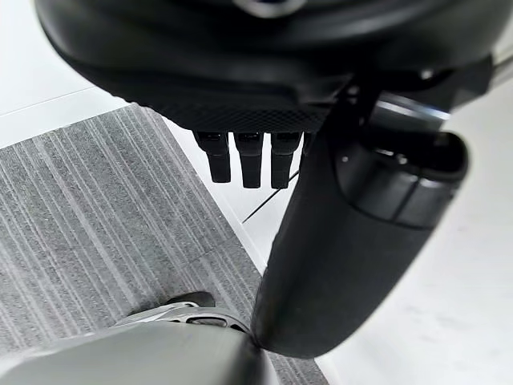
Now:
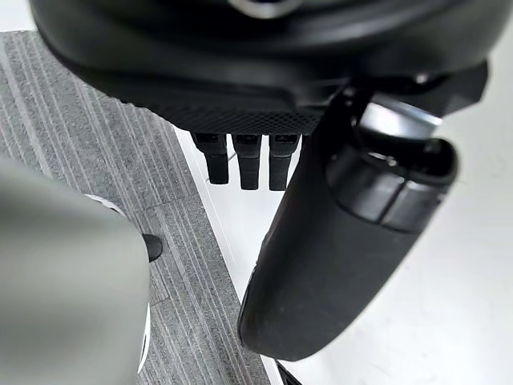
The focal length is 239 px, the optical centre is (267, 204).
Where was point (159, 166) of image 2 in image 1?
[196, 218]
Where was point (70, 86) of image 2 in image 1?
[106, 166]
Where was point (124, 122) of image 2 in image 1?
[158, 186]
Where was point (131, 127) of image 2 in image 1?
[165, 190]
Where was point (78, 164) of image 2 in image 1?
[126, 233]
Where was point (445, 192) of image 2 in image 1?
on the gripper
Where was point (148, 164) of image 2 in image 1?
[186, 218]
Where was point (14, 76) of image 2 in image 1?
[57, 169]
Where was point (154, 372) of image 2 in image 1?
out of view
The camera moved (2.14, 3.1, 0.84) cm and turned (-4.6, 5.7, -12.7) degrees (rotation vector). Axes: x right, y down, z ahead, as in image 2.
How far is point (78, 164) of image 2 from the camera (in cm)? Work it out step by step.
Match in image 1: (126, 233)
Lens distortion: small
Without the rotation = (126, 233) rotated by (4.6, -5.7, 12.7) degrees = (91, 179)
Disparity in y = 179 − 164 = 15 px
Pixels from centre = 179 − 204 = -25 px
Depth = (focal length × move down − pixels from centre × move ahead) / disparity = (239 × 3.1 − (-25) × 0.84) / 15 = (740.9 − (-21)) / 15 = 761.9 / 15 = 50.8 cm
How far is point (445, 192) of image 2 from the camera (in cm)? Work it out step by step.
Match in image 1: it moves with the camera, so can't triangulate
Estimated depth ≈ 4.0 cm
